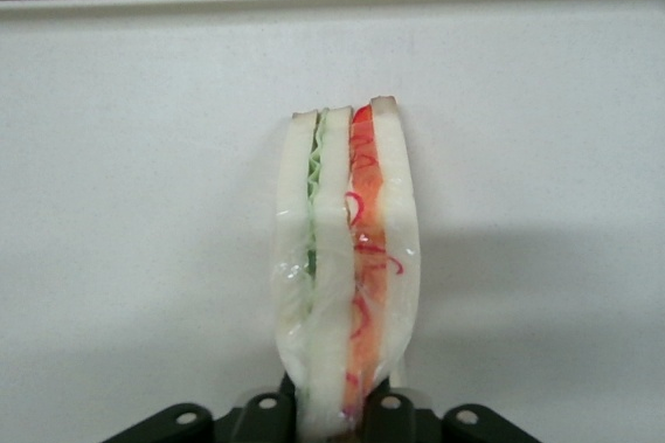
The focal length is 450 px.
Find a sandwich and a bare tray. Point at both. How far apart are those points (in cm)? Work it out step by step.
Sandwich: at (346, 274), depth ~ 13.4 cm
Bare tray: at (562, 170), depth ~ 21.3 cm
Difference across the image ~ 10.5 cm
Depth difference = 21.3 - 13.4 = 7.9 cm
Straight-line distance = sqrt(difference across the image**2 + depth difference**2) = sqrt(10.5**2 + 7.9**2) = 13.1 cm
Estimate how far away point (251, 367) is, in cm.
22.1
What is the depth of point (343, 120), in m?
0.19
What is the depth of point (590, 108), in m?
0.21
